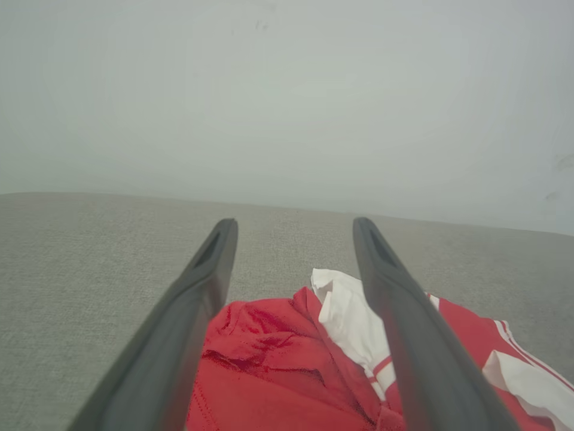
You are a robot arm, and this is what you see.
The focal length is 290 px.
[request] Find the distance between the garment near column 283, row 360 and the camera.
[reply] 22.6 centimetres.
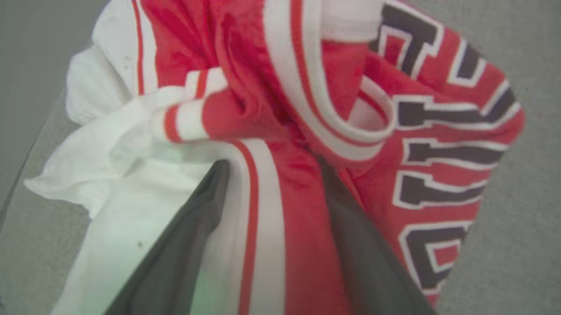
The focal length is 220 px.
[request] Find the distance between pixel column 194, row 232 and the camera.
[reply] 6.9 centimetres.
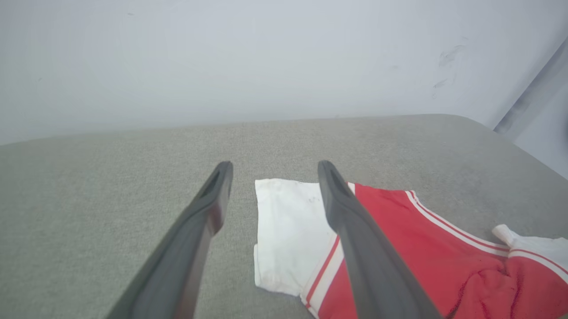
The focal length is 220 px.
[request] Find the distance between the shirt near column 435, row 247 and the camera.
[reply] 23.5 centimetres.
